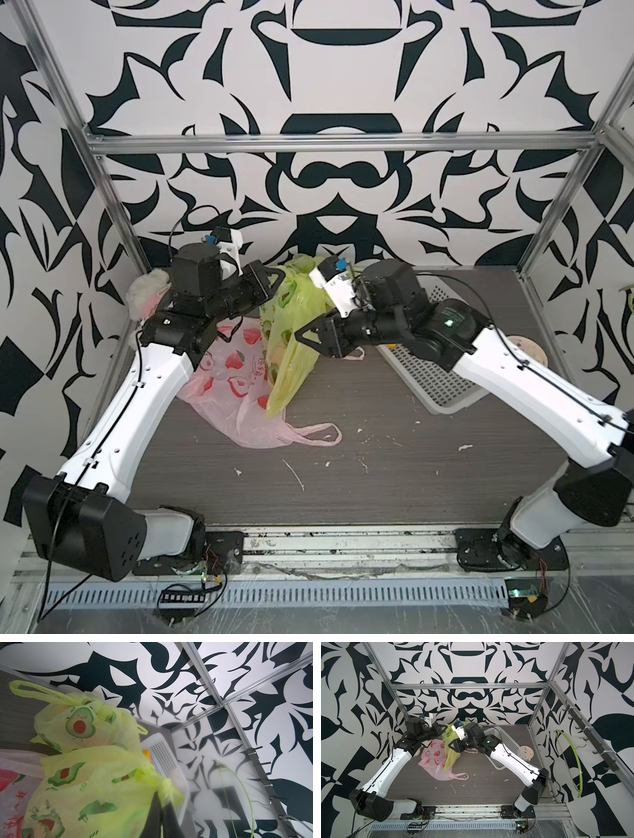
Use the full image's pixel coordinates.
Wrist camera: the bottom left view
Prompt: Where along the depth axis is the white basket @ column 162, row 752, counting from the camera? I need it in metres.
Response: 0.61 metres

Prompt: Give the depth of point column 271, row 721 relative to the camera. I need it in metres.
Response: 0.59 metres

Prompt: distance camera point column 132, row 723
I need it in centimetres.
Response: 34 centimetres

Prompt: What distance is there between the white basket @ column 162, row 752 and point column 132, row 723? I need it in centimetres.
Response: 31 centimetres

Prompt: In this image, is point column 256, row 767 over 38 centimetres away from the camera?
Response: yes

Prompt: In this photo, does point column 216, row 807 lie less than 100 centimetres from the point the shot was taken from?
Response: yes

